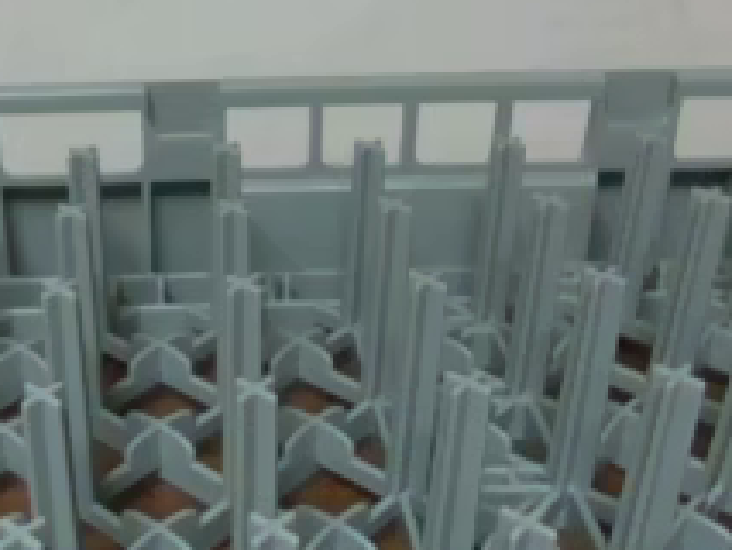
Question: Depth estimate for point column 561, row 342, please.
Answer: Approximately 0.44 m.

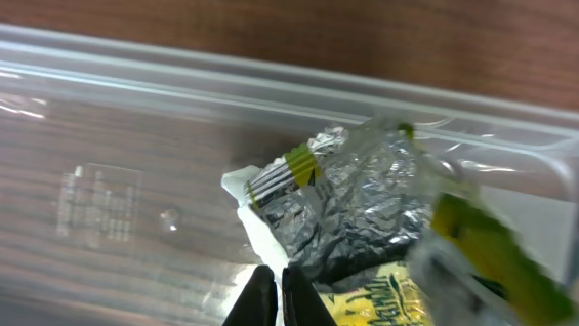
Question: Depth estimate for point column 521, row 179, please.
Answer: Approximately 0.17 m.

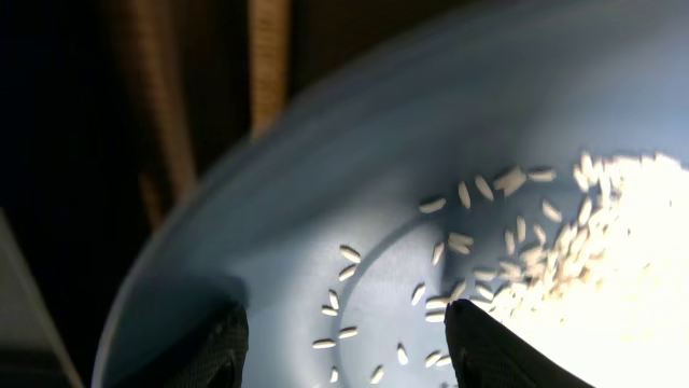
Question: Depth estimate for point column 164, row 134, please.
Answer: Approximately 0.10 m.

